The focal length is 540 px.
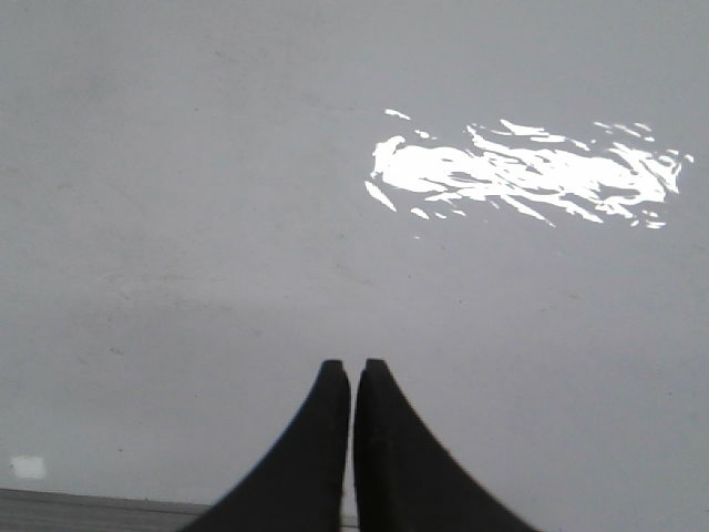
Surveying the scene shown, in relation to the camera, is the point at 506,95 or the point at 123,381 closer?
the point at 123,381

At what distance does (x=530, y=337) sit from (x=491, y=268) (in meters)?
0.029

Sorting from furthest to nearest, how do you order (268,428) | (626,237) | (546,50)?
(546,50) → (626,237) → (268,428)

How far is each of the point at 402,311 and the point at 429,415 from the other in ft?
0.123

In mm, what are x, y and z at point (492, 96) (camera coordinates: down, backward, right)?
(-61, -229, 57)

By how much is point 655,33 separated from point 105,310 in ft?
0.829

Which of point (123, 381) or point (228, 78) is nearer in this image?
point (123, 381)

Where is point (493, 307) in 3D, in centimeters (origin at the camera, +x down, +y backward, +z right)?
(2.4, -20.4, 5.2)

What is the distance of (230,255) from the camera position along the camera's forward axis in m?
0.209

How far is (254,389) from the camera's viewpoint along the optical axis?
0.195 meters

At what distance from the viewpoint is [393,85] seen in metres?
0.230

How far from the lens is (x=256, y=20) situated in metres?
0.237

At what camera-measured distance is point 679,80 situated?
0.764ft

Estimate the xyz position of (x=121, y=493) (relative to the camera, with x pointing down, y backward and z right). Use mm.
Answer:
(82, -181, -77)

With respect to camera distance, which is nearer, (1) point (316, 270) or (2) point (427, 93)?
(1) point (316, 270)

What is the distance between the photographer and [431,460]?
0.077m

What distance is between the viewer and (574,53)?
0.235m

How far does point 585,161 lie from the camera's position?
222 mm

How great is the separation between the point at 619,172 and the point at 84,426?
22.1cm

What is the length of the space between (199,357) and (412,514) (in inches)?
5.83

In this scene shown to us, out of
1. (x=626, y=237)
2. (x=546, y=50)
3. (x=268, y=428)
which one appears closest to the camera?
(x=268, y=428)

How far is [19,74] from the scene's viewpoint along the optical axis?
0.748ft
